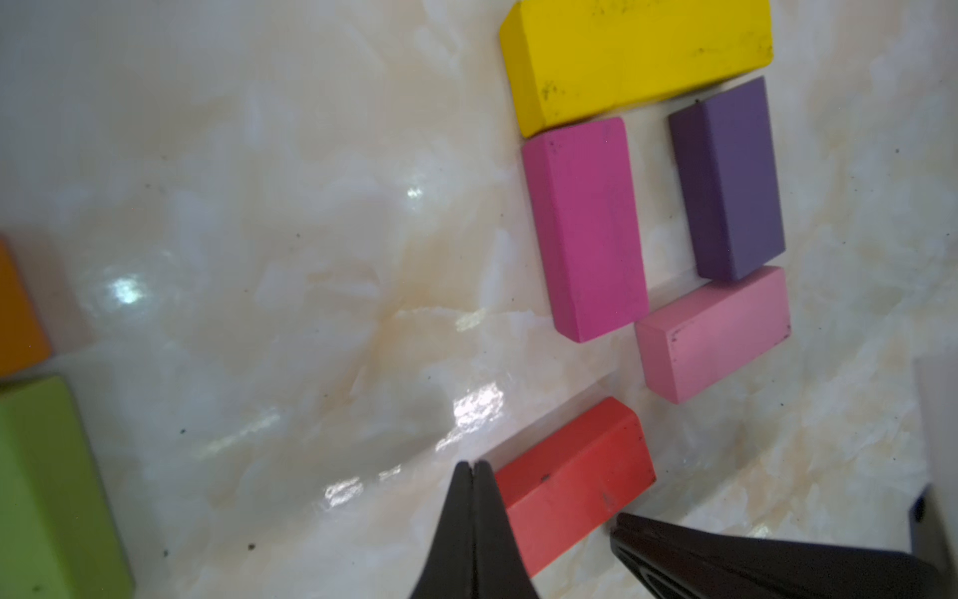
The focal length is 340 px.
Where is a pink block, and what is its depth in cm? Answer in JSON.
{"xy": [712, 337], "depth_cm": 12.1}
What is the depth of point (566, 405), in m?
0.12
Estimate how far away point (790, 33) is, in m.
0.13
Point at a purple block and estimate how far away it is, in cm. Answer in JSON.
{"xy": [726, 181], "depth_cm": 11.3}
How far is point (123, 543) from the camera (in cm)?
8.7
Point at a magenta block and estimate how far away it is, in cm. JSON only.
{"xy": [586, 228], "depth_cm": 9.9}
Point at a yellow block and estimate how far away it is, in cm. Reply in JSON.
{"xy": [637, 57], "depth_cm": 9.6}
